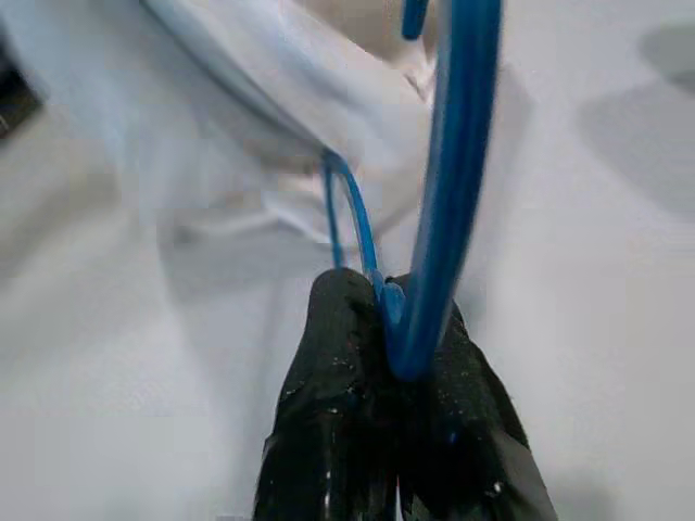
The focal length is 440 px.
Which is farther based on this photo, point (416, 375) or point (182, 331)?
point (182, 331)

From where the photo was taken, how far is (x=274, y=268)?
209 mm

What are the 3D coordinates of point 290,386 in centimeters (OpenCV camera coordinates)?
(-0.8, 1.9, 6.3)

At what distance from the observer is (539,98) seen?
0.232 metres

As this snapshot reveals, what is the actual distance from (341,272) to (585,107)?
0.196m

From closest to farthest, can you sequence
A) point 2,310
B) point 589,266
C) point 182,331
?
point 589,266 → point 182,331 → point 2,310

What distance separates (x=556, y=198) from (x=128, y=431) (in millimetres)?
208

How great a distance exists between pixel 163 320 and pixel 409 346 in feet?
0.609

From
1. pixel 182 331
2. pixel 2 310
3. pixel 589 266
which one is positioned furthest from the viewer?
pixel 2 310

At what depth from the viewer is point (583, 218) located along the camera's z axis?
0.177m

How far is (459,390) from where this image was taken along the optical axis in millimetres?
61

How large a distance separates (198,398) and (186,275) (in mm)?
73

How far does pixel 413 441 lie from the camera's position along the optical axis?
0.064 metres

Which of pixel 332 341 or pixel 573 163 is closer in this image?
pixel 332 341

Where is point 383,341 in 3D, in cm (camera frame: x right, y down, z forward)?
(0.6, 1.4, 7.0)

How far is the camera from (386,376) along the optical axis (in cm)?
6.6

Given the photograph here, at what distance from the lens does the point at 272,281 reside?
206mm

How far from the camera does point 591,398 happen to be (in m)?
0.134

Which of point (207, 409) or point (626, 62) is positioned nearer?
point (207, 409)

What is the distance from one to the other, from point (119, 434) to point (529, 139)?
0.231 m

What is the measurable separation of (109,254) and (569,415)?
10.18 inches

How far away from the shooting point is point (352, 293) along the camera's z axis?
0.252ft

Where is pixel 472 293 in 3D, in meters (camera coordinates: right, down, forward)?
(0.050, 0.015, 0.170)
